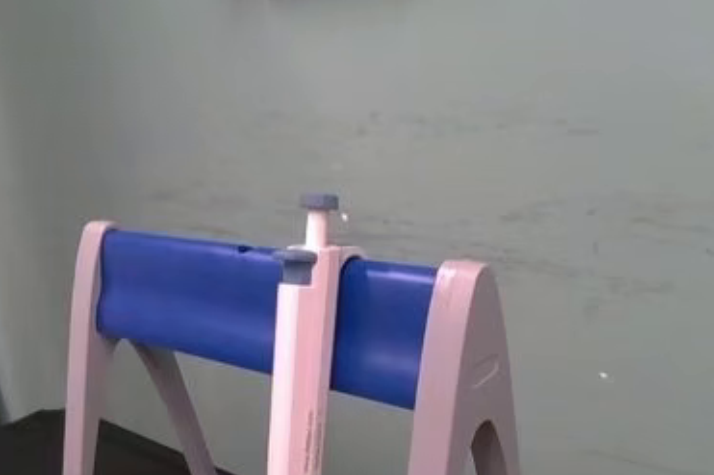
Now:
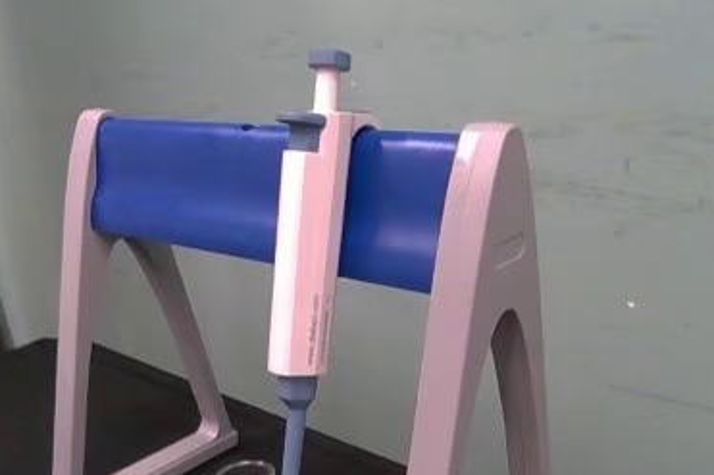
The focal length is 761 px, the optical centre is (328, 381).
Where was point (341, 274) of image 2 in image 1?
[332, 387]
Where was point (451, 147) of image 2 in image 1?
[429, 280]
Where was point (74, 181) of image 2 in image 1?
[80, 288]
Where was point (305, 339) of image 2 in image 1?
[301, 450]
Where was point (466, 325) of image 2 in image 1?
[447, 442]
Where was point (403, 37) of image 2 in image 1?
[382, 125]
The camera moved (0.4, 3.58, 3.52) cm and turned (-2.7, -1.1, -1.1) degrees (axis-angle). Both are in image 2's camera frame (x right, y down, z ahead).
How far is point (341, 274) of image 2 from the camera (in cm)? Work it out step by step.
Match in image 1: (332, 387)
Lens distortion: small
Corrected for the turn = (332, 387) rotated by (2.7, 1.1, 1.1) degrees = (347, 351)
Disparity in y = 351 - 274 = 77 px
Pixels from centre = 351 - 381 = -30 px
Depth = (focal length · move down - pixels from centre · move ahead) / disparity = (761 · 3.58 - (-30) · 3.52) / 77 = (2724.38 - (-105.6)) / 77 = 2829.98 / 77 = 36.8 cm
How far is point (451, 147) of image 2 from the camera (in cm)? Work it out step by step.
Match in image 1: (429, 280)
Lens distortion: small
Corrected for the turn = (429, 280) rotated by (2.7, 1.1, 1.1) degrees = (447, 245)
Disparity in y = 245 - 147 = 98 px
Pixels from centre = 245 - 381 = -136 px
Depth = (focal length · move down - pixels from centre · move ahead) / disparity = (761 · 3.58 - (-136) · 3.52) / 98 = (2724.38 - (-478.72)) / 98 = 3203.1 / 98 = 32.7 cm
